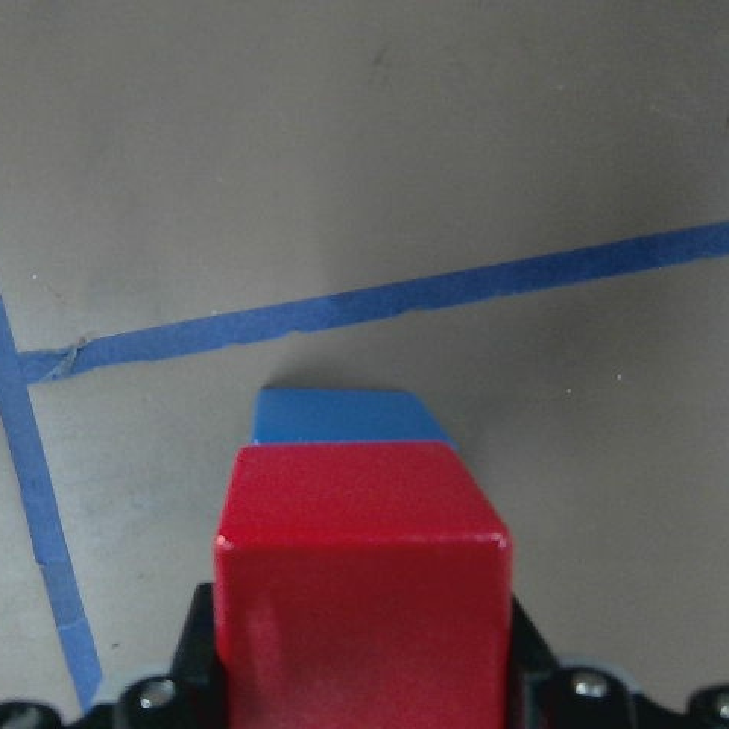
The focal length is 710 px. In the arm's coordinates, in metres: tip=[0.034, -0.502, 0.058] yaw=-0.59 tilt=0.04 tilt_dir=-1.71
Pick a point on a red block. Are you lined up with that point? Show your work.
Red block: pixel (363, 555)
Going straight down, the gripper lands at: (349, 618)
Offset right in the picture ≈ 0.000 m
Offset up in the picture ≈ 0.029 m
Picture right, in the arm's axes = (cos(yaw), sin(yaw)) = (cos(-0.59), sin(-0.59)) = (0.831, -0.556)
Picture up, in the arm's axes = (-sin(yaw), cos(yaw)) = (0.556, 0.831)
Move = offset right · picture right + offset up · picture up = 0.000 · (0.831, -0.556) + 0.029 · (0.556, 0.831) = (0.016, 0.024) m
Goal = tip + move = (0.034, -0.502) + (0.016, 0.024) = (0.050, -0.478) m
Distance to move = √(0.016² + 0.024²) = 0.029 m
Lined up (within 0.02 m)? 0.029 ≥ 0.02, so no
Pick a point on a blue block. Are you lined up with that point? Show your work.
Blue block: pixel (289, 416)
Going straight down, the gripper lands at: (349, 618)
Offset right in the picture ≈ -0.013 m
Offset up in the picture ≈ 0.039 m
Picture right, in the arm's axes = (cos(yaw), sin(yaw)) = (cos(-0.59), sin(-0.59)) = (0.831, -0.556)
Picture up, in the arm's axes = (-sin(yaw), cos(yaw)) = (0.556, 0.831)
Move = offset right · picture right + offset up · picture up = -0.013 · (0.831, -0.556) + 0.039 · (0.556, 0.831) = (0.011, 0.040) m
Goal = tip + move = (0.034, -0.502) + (0.011, 0.040) = (0.045, -0.462) m
Distance to move = √(0.011² + 0.040²) = 0.041 m
Lined up (within 0.02 m)? 0.041 ≥ 0.02, so no
